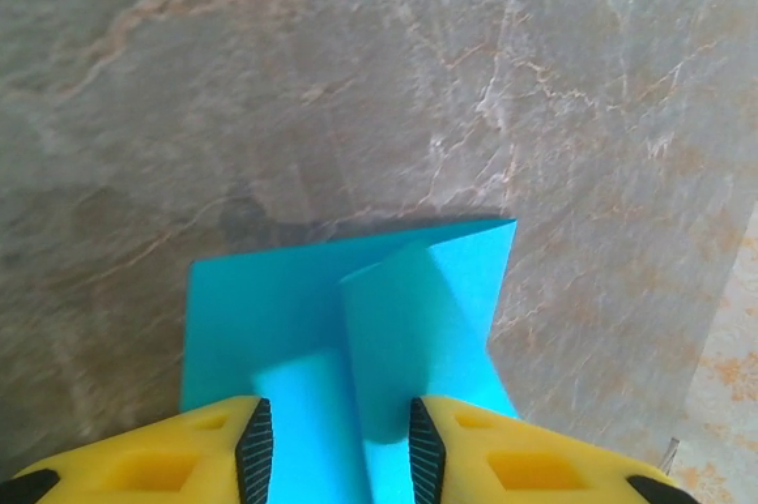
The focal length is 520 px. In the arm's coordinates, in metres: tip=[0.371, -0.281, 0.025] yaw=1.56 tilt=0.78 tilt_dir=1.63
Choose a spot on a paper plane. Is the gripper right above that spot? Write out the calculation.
Paper plane: pixel (275, 319)
Where the gripper would land: (314, 399)
Gap right in the image ≈ -0.006 m
Gap up in the image ≈ 0.020 m
Image right, in the arm's axes = (cos(yaw), sin(yaw)) = (cos(1.56), sin(1.56)) = (0.011, 1.000)
Image up, in the arm's axes = (-sin(yaw), cos(yaw)) = (-1.000, 0.011)
Move = gap right × image right + gap up × image up = -0.006 × (0.011, 1.000) + 0.020 × (-1.000, 0.011) = (-0.020, -0.006) m
Goal = tip + move = (0.371, -0.281) + (-0.020, -0.006) = (0.351, -0.287) m
Distance to move = √((-0.020)² + (-0.006)²) = 0.021 m
Lined up (within 0.02 m)? 0.021 ≥ 0.02, so no
